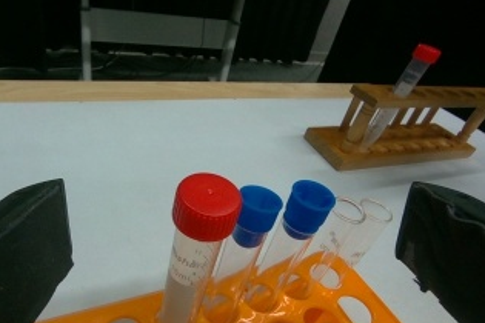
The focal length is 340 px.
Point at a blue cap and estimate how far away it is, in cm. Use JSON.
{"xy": [311, 200], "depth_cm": 12.6}
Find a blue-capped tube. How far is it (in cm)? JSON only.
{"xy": [262, 202], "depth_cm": 11.7}
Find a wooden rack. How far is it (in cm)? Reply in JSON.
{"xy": [413, 142], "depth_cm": 42.4}
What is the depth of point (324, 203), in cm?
12.4
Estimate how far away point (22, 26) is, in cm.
146.1
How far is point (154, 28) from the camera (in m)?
1.658
